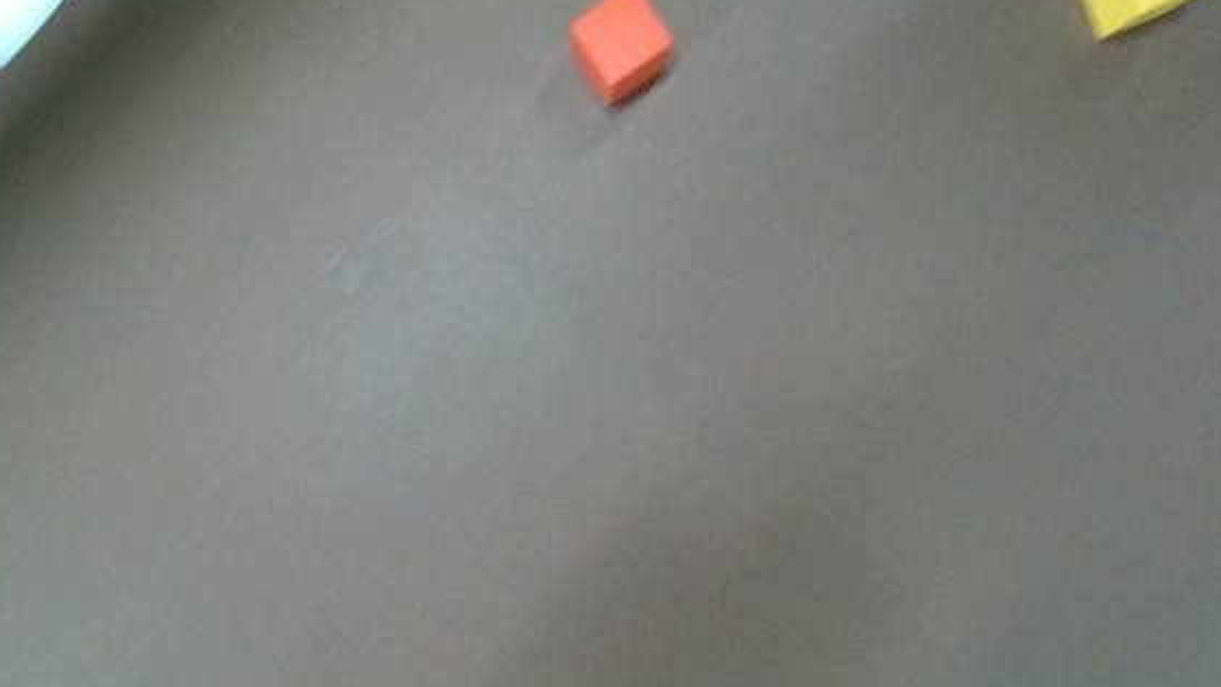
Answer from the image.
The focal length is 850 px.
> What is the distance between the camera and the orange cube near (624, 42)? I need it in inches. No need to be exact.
Approximately 22 in
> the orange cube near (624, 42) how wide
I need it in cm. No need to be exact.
Approximately 6 cm
